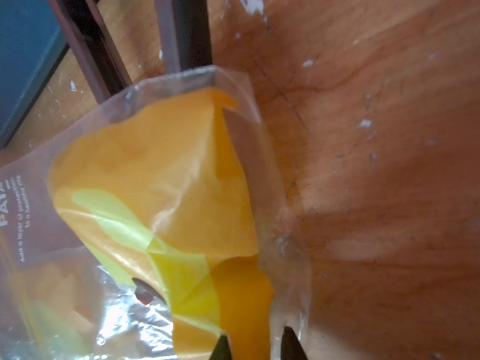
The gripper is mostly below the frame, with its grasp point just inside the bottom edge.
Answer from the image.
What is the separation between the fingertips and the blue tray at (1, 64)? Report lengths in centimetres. 29.0 centimetres
